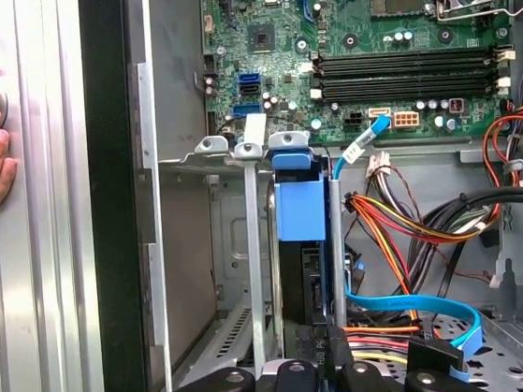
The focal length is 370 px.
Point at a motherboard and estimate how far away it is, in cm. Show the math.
Location: (322, 50)
Opposite edges: (204, 57), (513, 57)
Size in pixels = 513 - 204 = 309 px
True size ≈ 23.6 cm
Depth = focal length * true size / size in pixels = 370 * 23.6 / 309 = 28.3 cm
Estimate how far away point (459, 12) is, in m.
0.286
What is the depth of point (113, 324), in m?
0.153
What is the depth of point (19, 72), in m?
0.332
